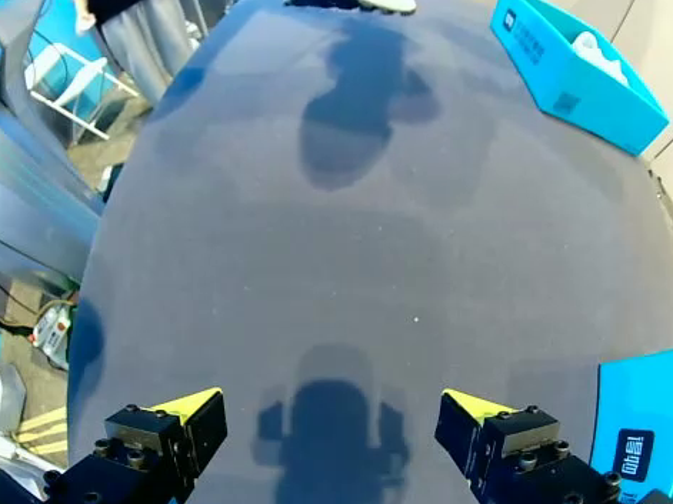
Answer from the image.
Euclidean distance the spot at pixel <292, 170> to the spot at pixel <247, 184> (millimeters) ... 52
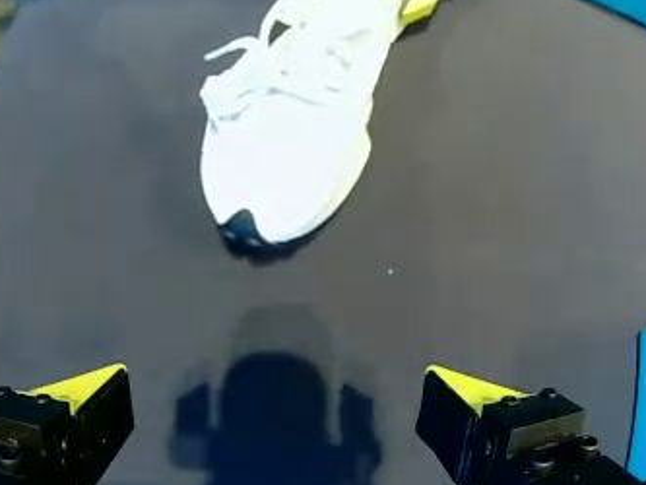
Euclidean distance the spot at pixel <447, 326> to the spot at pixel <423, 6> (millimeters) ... 255
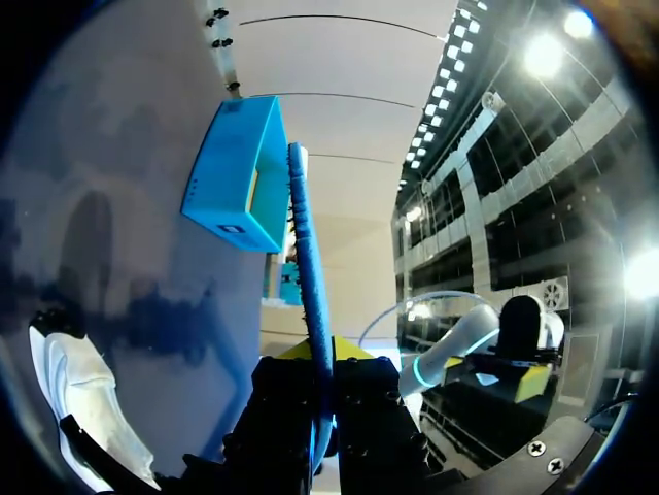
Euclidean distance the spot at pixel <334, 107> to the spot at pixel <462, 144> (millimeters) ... 4824
